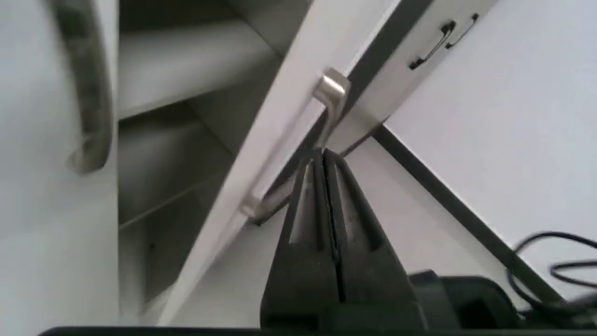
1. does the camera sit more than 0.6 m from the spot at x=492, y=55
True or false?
true
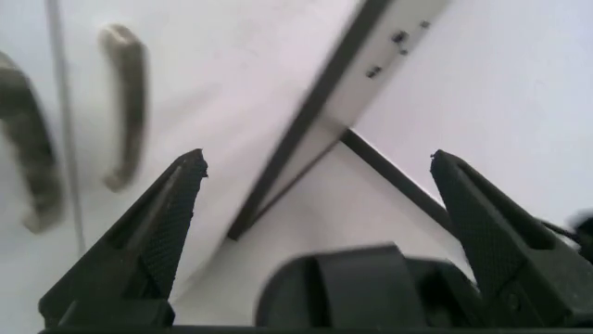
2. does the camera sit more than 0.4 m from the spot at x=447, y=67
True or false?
true
